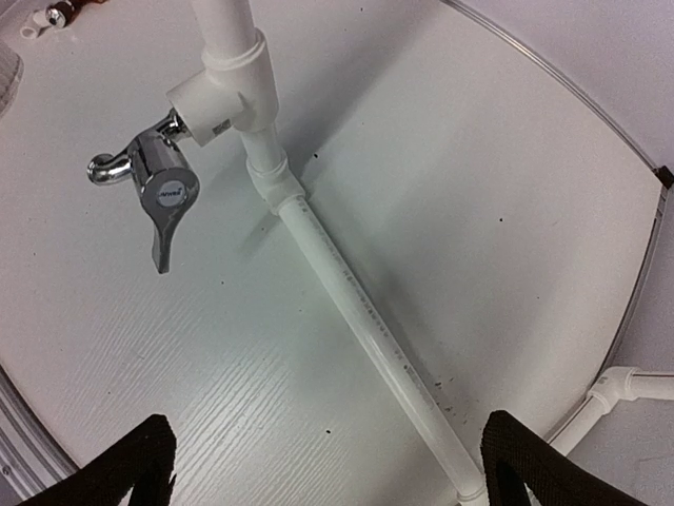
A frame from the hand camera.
measured depth of pixel (57, 113): 34.1 centimetres
direct distance pixel (292, 231)–pixel (378, 404): 16.4 centimetres
distance from camera to pixel (292, 231): 30.0 centimetres
